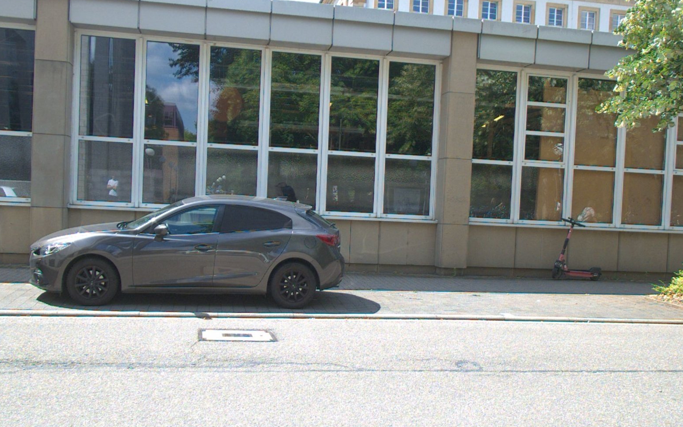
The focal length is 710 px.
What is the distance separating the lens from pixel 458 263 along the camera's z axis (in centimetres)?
1407

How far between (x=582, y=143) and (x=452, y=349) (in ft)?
29.6

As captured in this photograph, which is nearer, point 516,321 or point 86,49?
point 516,321

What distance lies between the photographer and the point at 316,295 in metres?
9.98

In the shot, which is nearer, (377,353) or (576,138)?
(377,353)

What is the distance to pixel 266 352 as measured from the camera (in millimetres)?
7020

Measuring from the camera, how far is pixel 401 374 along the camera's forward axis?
21.0 ft

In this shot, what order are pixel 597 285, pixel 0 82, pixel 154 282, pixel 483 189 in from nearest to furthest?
1. pixel 154 282
2. pixel 597 285
3. pixel 483 189
4. pixel 0 82

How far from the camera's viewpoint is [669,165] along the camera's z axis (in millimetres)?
15429

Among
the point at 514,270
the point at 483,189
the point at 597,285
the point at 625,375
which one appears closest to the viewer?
the point at 625,375

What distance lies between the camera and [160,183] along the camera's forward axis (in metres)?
13.6

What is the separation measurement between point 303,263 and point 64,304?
3217 millimetres

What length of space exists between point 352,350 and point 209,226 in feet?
15.0

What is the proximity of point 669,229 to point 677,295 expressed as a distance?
347cm

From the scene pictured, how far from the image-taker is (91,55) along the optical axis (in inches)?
572

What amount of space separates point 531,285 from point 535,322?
3543mm

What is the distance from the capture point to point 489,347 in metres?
7.77

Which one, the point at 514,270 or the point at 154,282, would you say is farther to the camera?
the point at 514,270

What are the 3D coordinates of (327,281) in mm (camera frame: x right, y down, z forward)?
(-205, 908, 9954)

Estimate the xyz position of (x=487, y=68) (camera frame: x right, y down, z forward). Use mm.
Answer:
(3001, -2841, 14600)

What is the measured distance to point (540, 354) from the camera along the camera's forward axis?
24.7ft

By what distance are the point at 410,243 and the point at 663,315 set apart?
5040mm

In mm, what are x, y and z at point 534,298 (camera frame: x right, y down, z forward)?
(3207, 1342, 11689)
